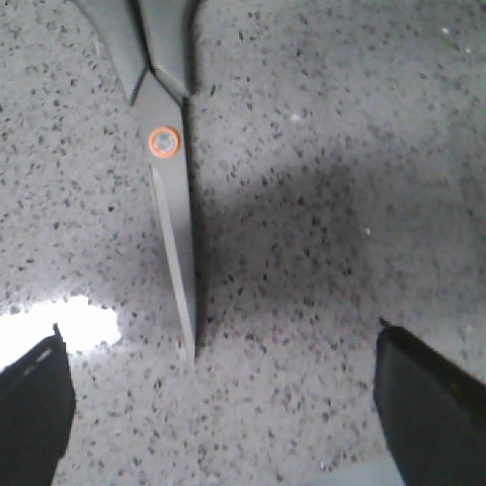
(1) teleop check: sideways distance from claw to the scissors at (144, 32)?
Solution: Left 0.027 m
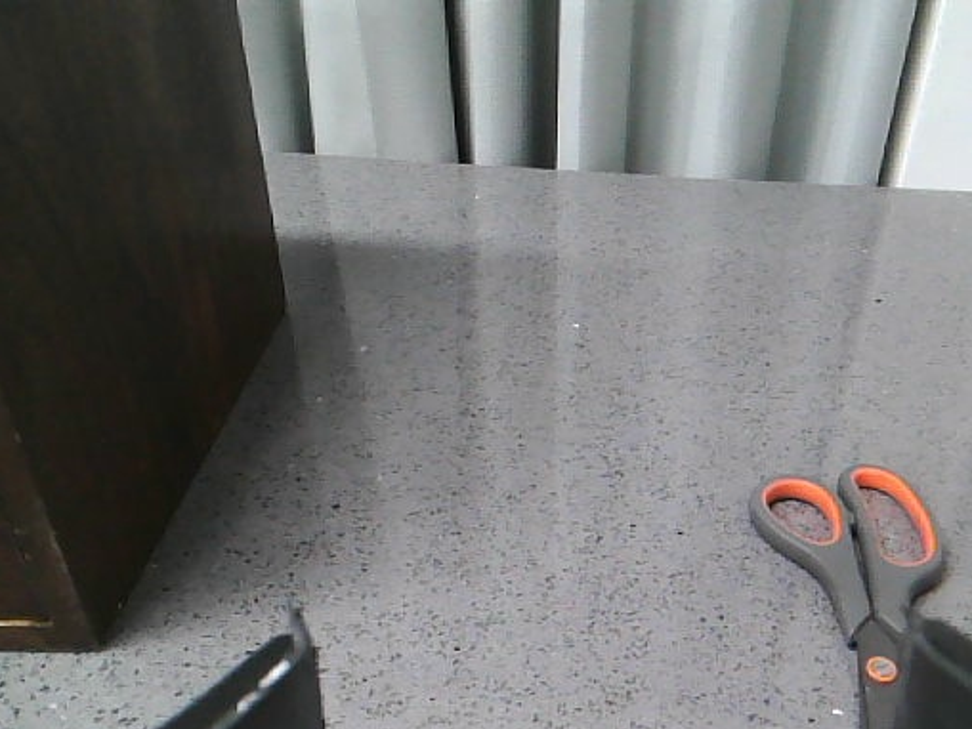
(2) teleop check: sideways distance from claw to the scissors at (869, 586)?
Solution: Right 0.103 m
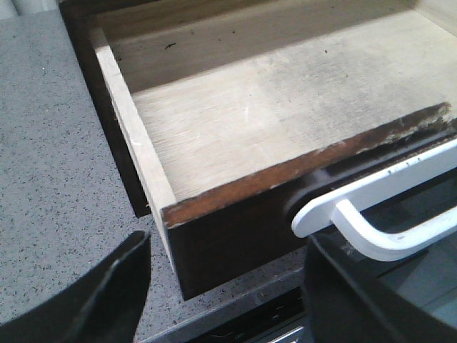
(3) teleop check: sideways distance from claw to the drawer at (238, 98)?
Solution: Right 0.011 m
